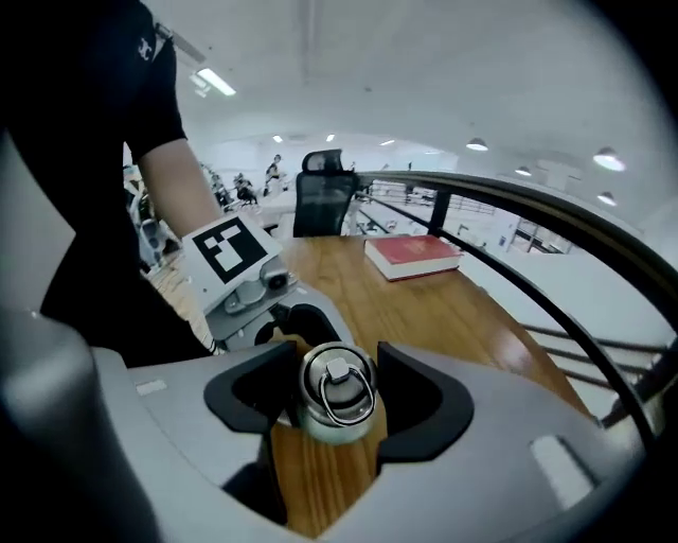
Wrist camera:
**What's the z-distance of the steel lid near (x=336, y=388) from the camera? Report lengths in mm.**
The steel lid near (x=336, y=388) sits about 82 mm away.

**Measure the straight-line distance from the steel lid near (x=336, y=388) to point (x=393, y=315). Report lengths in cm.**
Approximately 23 cm.

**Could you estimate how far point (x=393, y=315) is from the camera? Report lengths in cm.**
Approximately 29 cm.

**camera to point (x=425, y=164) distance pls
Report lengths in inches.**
Close to 175 in.

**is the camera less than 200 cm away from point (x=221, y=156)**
No

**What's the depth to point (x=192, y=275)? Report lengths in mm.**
Somewhere near 98 mm.

